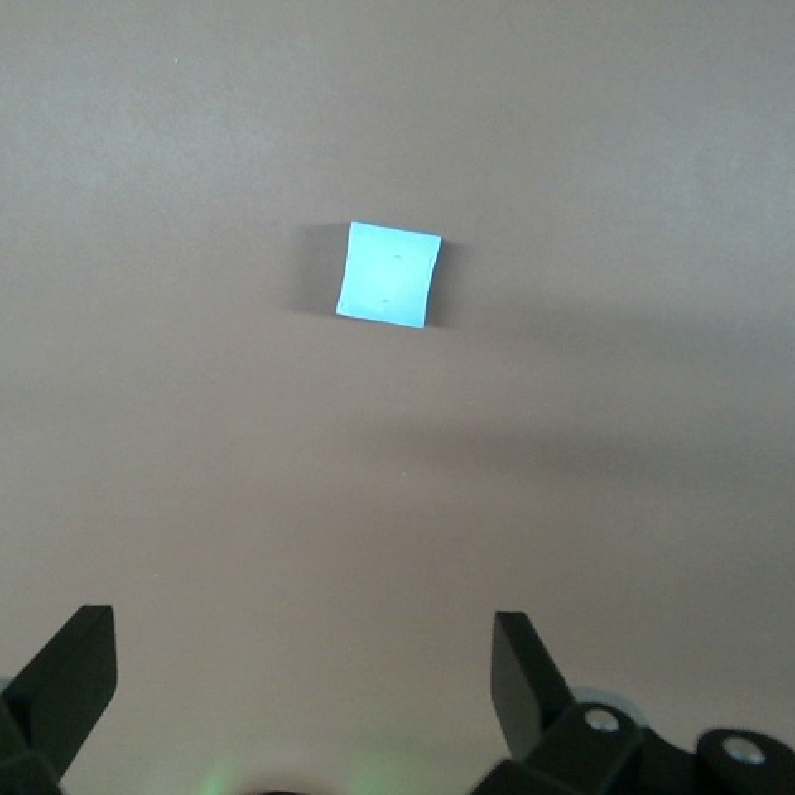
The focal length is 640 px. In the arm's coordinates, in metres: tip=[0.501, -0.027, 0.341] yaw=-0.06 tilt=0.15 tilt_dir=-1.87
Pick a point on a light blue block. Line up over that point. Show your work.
Light blue block: pixel (388, 274)
Where the gripper would land: (347, 380)
Gap right in the picture ≈ 0.029 m
Gap up in the picture ≈ 0.083 m
Picture right, in the arm's axes = (cos(yaw), sin(yaw)) = (cos(-0.06), sin(-0.06)) = (0.998, -0.060)
Picture up, in the arm's axes = (-sin(yaw), cos(yaw)) = (0.060, 0.998)
Move = gap right × picture right + gap up × picture up = 0.029 × (0.998, -0.060) + 0.083 × (0.060, 0.998) = (0.034, 0.081) m
New position = tip + move = (0.501, -0.027) + (0.034, 0.081) = (0.535, 0.054) m
Length of the move = √(0.034² + 0.081²) = 0.088 m
Lined up to begin with (within 0.02 m)? 0.088 ≥ 0.02, so no
